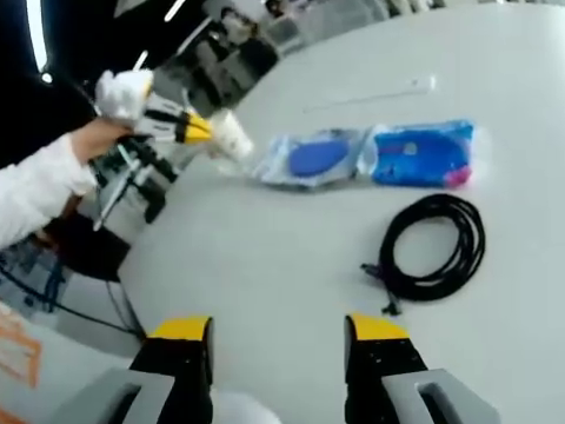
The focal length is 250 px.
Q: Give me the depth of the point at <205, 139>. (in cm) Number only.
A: 37.3
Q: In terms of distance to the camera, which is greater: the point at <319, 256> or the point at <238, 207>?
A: point at <238, 207>
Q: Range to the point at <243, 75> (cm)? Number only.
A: 344.9
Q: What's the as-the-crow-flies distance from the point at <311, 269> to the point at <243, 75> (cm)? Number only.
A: 390.4
